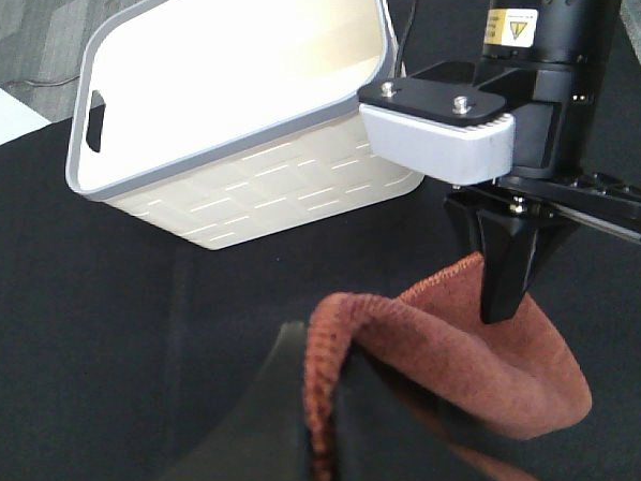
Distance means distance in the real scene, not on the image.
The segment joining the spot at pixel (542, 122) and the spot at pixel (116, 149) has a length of 516 millimeters.
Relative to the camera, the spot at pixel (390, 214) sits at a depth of 611 millimeters.
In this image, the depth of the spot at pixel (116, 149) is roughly 622 millimeters.
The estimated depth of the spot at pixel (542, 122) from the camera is 240 millimeters.
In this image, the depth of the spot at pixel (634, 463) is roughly 439 millimeters.
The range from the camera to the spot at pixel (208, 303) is 672 millimeters.
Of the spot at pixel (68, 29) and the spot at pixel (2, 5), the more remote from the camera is the spot at pixel (2, 5).
